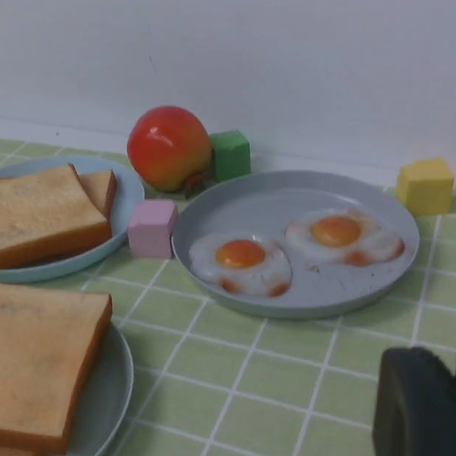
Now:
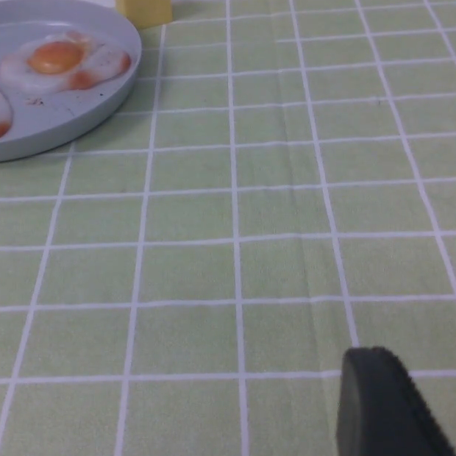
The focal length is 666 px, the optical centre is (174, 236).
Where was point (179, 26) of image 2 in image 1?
[455, 220]
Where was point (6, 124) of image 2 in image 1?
[286, 285]
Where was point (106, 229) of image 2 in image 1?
[363, 410]
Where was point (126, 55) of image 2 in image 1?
[401, 243]
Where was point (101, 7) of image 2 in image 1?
[382, 192]
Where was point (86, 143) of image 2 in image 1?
[353, 320]
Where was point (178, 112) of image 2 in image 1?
[443, 309]
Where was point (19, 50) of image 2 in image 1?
[305, 216]
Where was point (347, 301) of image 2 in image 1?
out of view
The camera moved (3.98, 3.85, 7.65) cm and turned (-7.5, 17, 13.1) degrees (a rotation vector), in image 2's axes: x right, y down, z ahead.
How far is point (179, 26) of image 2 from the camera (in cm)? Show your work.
In image 1: (455, 220)
Lens distortion: small
Corrected for the turn = (455, 220) rotated by (7.5, -17, -13.1) degrees = (227, 98)
Shift in y = 98 - 26 = 72 px
Pixels from centre = 98 - 236 = -138 px
Depth = (focal length * move down - pixels from centre * move ahead) / shift = (666 * 3.85 - (-138) * 7.65) / 72 = (2564.1 - (-1055.7)) / 72 = 3619.8 / 72 = 50.3 cm
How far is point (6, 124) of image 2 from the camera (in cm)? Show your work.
In image 1: (286, 285)
Lens distortion: small
Corrected for the turn = (286, 285) rotated by (7.5, -17, -13.1) degrees = (86, 194)
Shift in x = 86 - 6 = 80 px
Pixels from centre = 86 - 174 = -88 px
Depth = (focal length * move right - pixels from centre * move ahead) / shift = (666 * 3.98 - (-88) * 7.65) / 80 = (2650.68 - (-673.2)) / 80 = 3323.88 / 80 = 41.5 cm
